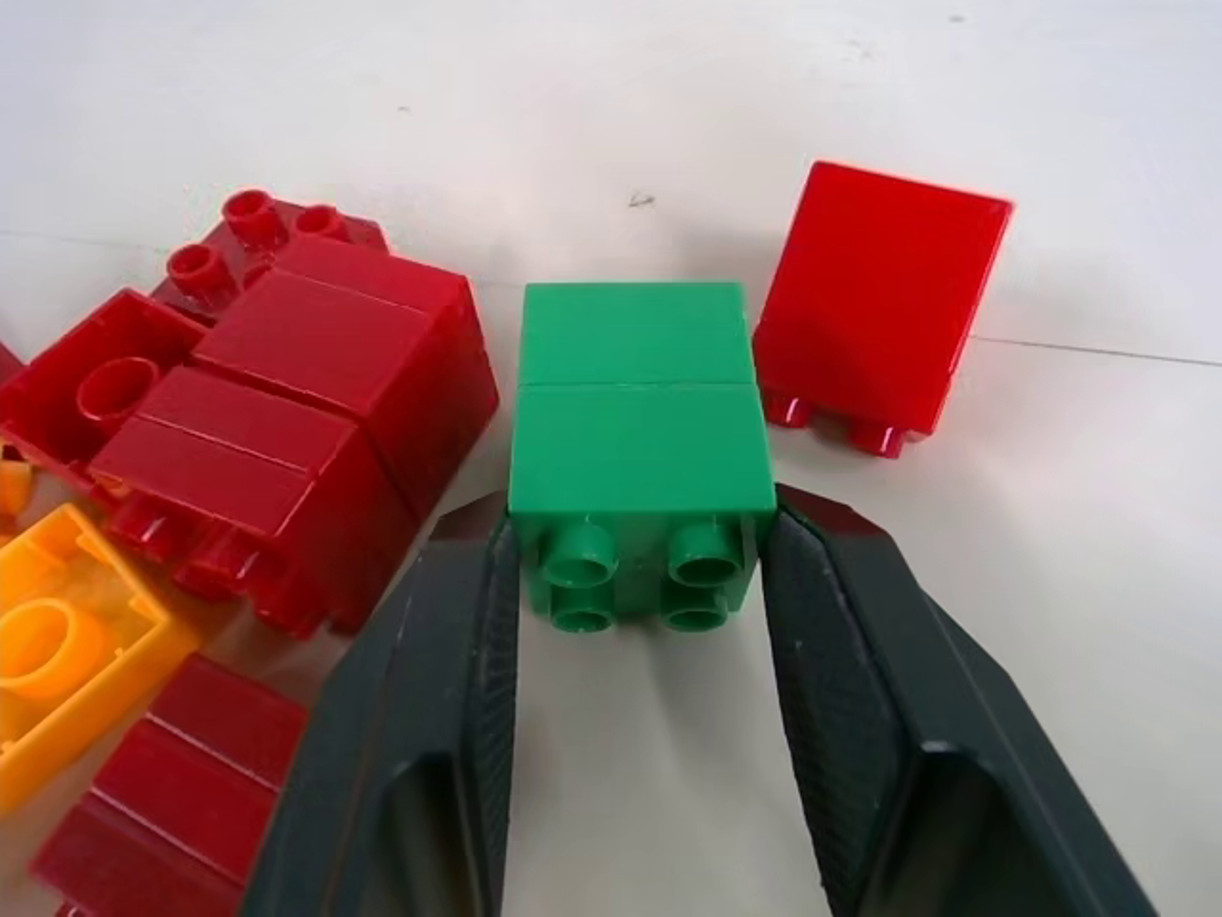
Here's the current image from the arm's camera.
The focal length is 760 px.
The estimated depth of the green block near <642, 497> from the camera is 8.7cm.
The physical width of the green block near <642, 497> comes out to 3.1cm.
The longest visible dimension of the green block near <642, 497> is 4.6cm.
